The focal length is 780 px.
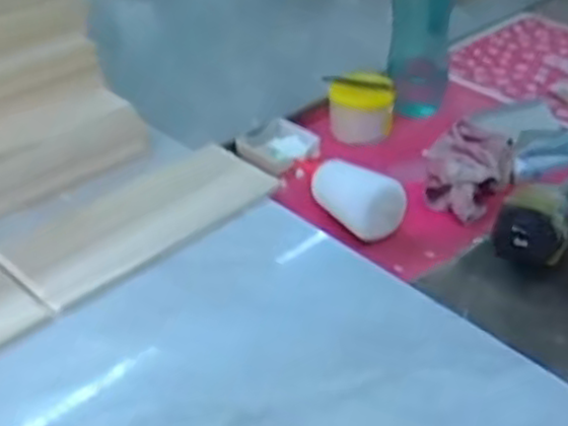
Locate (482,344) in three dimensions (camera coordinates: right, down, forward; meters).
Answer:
(0.165, 0.109, 0.638)

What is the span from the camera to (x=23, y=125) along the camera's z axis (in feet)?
2.600

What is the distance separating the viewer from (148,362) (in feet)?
2.050

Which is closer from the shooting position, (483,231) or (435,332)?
(435,332)

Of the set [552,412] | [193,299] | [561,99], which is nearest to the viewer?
[552,412]

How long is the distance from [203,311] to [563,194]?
0.362 metres

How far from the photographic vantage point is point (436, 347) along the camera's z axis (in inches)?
24.74

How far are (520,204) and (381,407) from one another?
0.793ft

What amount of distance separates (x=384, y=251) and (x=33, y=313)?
0.328 metres

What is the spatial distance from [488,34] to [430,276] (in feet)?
1.954

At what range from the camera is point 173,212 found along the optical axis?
790mm

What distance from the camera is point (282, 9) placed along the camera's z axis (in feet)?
4.068

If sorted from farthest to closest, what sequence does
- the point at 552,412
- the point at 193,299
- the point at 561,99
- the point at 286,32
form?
the point at 286,32, the point at 561,99, the point at 193,299, the point at 552,412

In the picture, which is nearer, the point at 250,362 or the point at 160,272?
the point at 250,362

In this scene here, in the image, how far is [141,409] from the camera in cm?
59.4

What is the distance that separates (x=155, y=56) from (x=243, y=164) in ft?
1.326

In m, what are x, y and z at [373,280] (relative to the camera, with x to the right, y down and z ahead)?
(0.082, 0.061, 0.703)

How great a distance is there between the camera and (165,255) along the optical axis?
0.737 meters

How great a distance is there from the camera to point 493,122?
929mm

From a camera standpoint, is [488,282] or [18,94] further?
[18,94]

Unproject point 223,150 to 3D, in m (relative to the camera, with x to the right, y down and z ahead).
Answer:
(-0.068, -0.070, 0.880)

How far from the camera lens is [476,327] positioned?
25.64 inches

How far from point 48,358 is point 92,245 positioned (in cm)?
14.7
